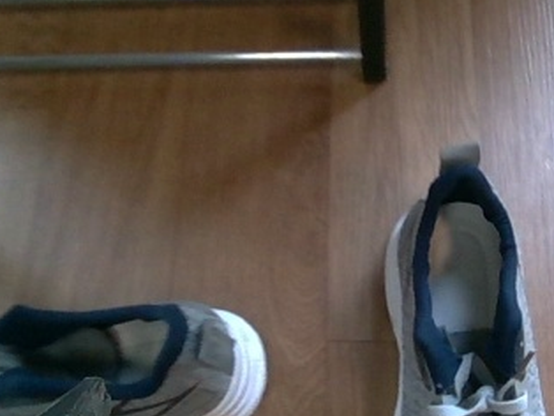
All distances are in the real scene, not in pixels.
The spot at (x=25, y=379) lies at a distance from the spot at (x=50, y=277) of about 156 millimetres.
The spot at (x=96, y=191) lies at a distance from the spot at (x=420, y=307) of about 285 millimetres.
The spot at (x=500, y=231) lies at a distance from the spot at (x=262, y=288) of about 180 millimetres.
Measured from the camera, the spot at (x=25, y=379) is 367 millimetres away.
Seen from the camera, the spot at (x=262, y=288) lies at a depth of 488 millimetres.
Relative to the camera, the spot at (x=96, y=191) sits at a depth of 539 millimetres.
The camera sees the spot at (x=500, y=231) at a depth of 373 millimetres.
